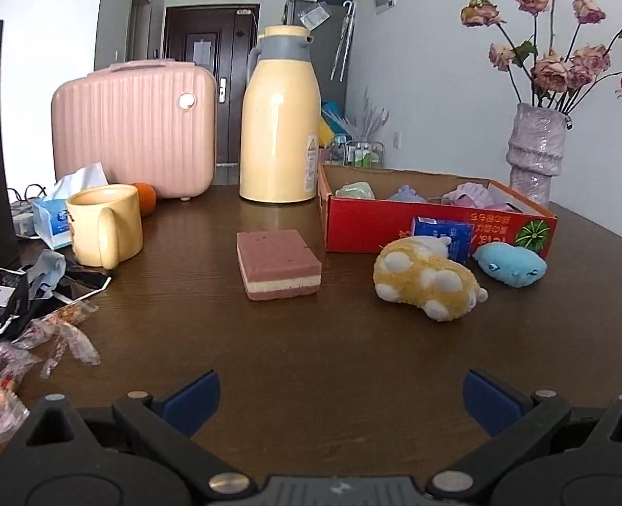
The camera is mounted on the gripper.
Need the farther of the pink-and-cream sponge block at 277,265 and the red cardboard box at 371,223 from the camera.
The red cardboard box is further.
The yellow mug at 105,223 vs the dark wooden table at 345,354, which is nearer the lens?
I'd say the dark wooden table.
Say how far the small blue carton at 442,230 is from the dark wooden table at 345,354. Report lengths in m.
roughly 0.218 meters
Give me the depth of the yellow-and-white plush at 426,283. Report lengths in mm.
It's about 323 millimeters away.
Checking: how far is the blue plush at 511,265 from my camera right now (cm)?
I'd estimate 40.1 centimeters.
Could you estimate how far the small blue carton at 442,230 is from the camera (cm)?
43.2 centimeters or so.
